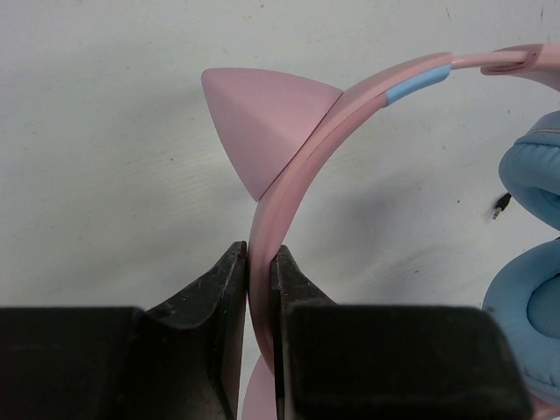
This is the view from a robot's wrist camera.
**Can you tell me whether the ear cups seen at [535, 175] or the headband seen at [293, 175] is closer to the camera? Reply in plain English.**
The headband is nearer the lens.

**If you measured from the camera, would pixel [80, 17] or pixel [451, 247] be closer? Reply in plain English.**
Pixel [80, 17], by the look of it.

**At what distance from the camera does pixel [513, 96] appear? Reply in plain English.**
I'd estimate 339 mm.

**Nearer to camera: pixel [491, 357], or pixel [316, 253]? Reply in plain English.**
It looks like pixel [491, 357] is nearer.

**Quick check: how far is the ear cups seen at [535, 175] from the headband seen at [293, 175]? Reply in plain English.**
Estimated: 101 mm.

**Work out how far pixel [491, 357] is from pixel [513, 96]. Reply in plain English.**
approx 399 mm

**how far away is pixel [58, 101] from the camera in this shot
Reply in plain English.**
Depth: 266 mm.

